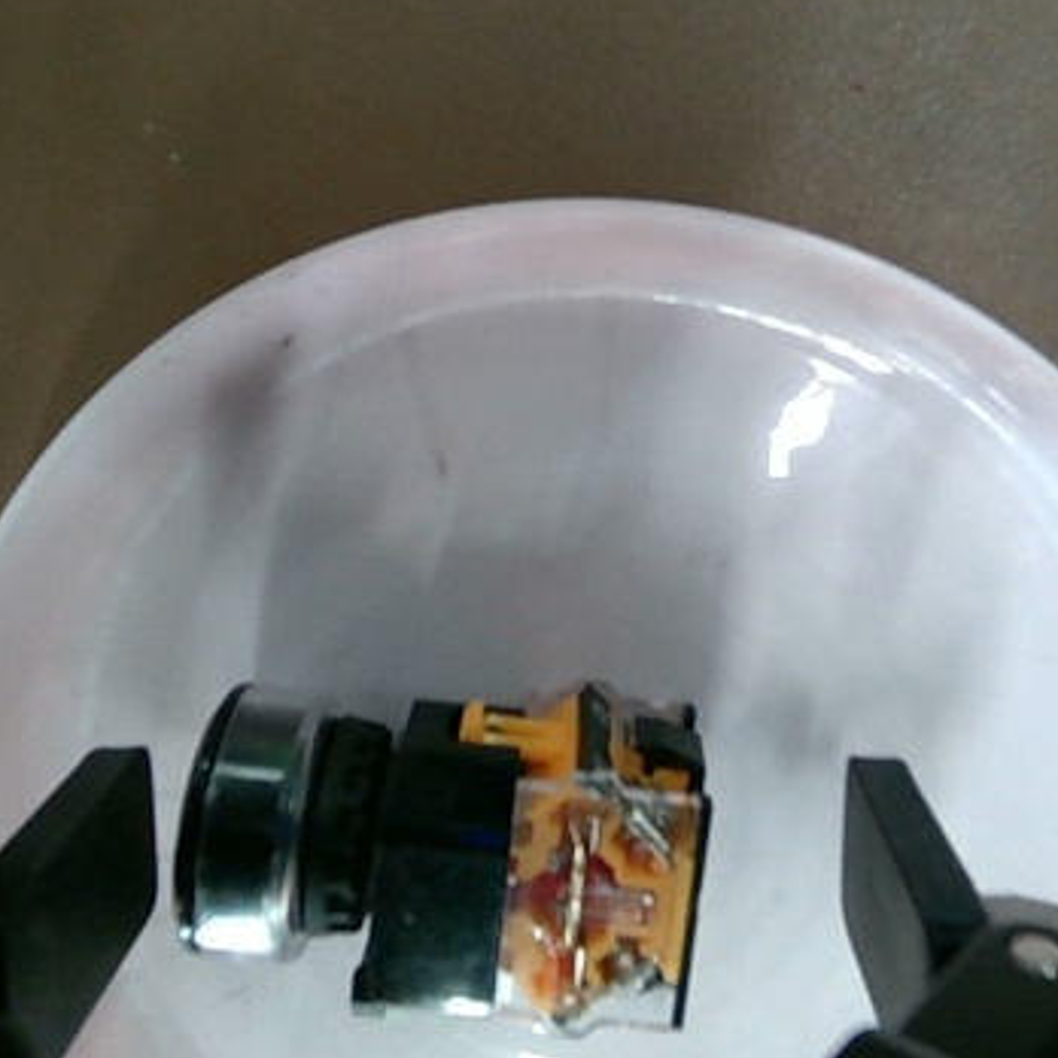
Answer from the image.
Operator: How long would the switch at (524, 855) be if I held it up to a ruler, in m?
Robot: Approx. 0.065 m
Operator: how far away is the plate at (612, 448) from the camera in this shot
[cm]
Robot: Approx. 16.4 cm
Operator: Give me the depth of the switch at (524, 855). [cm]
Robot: Approx. 14.7 cm
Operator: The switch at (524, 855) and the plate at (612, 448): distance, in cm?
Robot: Approx. 5.4 cm
